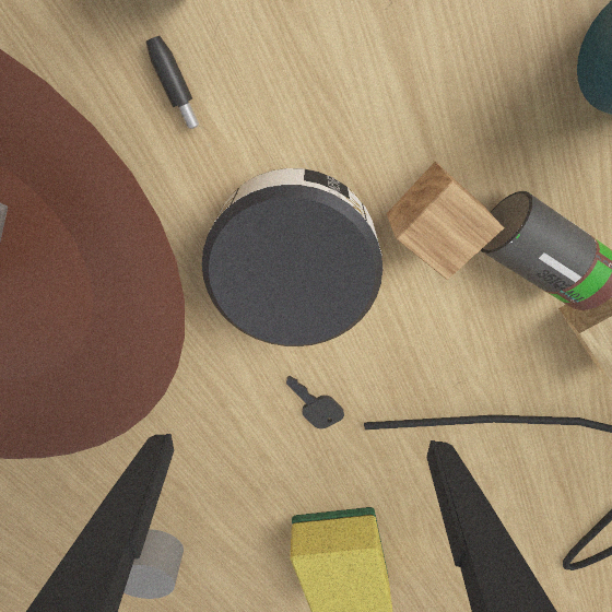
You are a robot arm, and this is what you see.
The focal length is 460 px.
(1) Tell me the along-axis distance from the gripper's tips to the plug at column 172, row 79. Measure in mm. Number only.
Solution: 123
(2) Operator check: the battery at column 551, row 251 left or right of TCP?
Solution: right
(3) Is the cylinder at column 155, row 566 located on the left relative to the gripper in this image? Reply YES or NO.
Solution: YES
(4) How far forward is the battery at column 551, row 251, measured from the fingertips along where the gripper points (mm)? Number only.
Solution: 99
(5) In this wrist-cam shot, is the block at column 442, row 222 on the left or the right side of the fingers?
Solution: right
(6) sideways move needed to align with the key at column 317, row 407 (mm)?
Solution: 8 right
(7) Measure the sideways offset of the can at column 293, row 258 from the jaws. Measure in mm.
Solution: 5 left
(8) Is the key at column 317, row 407 beyond where the jaws end up after a 54 mm advance along their pointing direction? Reply YES or NO.
Solution: YES
